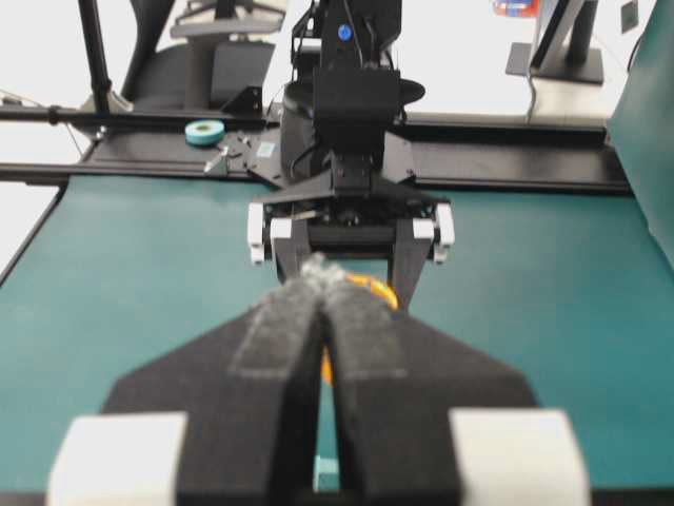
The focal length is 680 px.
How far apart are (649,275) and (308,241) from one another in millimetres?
375

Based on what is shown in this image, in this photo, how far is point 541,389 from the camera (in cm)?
49.1

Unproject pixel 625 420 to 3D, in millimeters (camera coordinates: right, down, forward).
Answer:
(200, 107, 467)

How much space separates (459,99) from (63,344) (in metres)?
0.68

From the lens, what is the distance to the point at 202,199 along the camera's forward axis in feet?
2.36

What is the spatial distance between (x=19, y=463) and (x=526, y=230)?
0.50m

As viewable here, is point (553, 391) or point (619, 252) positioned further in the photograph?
point (619, 252)

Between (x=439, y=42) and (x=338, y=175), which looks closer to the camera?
(x=338, y=175)

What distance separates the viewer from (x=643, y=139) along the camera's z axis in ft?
2.36

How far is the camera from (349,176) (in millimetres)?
408

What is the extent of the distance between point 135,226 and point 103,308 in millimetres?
137

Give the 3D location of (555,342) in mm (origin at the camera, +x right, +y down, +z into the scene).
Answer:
(175, 62, 538)

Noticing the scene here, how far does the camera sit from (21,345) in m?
0.51

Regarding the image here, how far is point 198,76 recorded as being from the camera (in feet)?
4.13

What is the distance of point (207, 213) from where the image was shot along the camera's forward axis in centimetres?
69.6

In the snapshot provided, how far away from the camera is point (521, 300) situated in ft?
1.92

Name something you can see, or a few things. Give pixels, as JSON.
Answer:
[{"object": "cup", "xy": [376, 286]}]

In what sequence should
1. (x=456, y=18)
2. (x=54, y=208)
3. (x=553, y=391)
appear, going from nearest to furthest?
1. (x=553, y=391)
2. (x=54, y=208)
3. (x=456, y=18)
